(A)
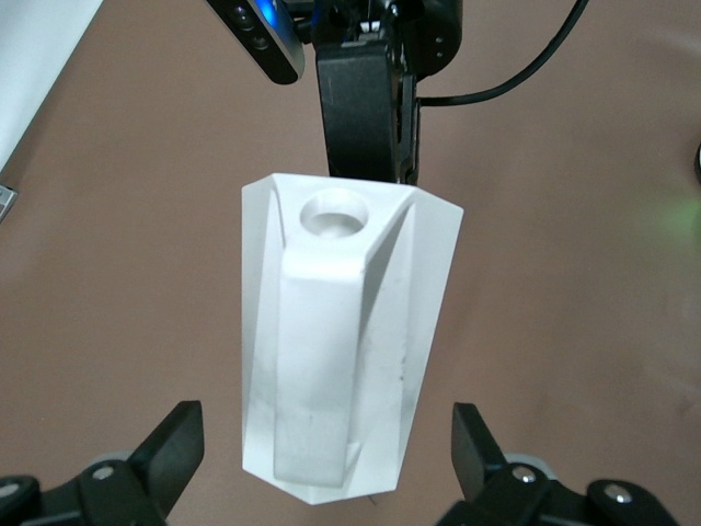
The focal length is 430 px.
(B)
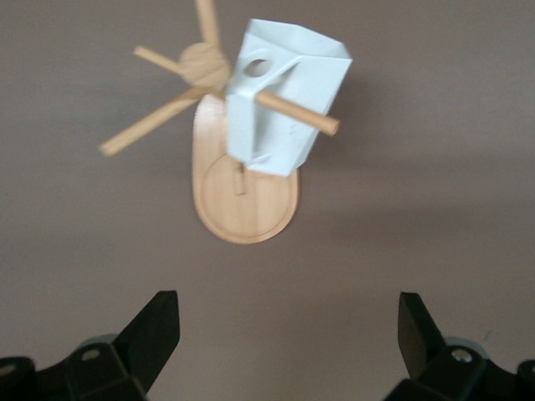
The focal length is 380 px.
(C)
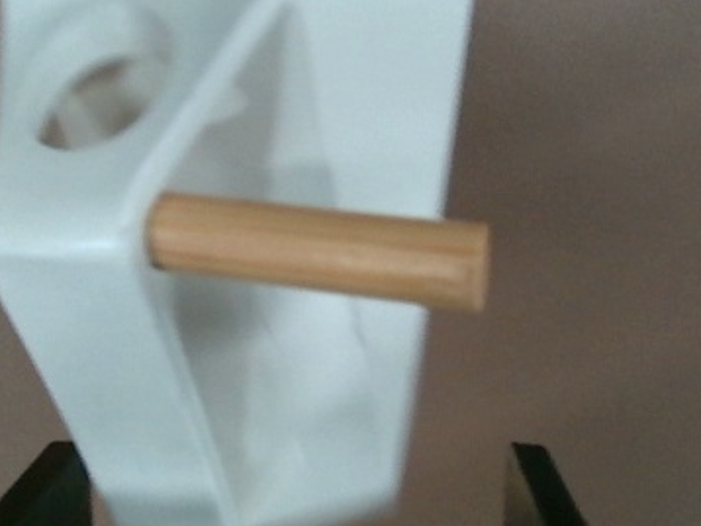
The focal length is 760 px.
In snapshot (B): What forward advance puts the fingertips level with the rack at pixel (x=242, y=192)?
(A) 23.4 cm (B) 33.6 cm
(B)

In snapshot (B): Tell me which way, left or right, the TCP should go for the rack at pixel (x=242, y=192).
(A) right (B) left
(B)

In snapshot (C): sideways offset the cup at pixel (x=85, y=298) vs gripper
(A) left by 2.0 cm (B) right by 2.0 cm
(A)

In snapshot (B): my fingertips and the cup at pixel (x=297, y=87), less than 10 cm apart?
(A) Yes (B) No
(B)

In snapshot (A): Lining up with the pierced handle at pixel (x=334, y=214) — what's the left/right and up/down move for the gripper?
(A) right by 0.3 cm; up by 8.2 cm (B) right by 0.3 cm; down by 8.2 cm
(A)

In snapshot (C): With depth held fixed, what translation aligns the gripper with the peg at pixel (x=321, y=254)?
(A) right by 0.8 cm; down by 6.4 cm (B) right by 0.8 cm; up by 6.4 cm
(B)

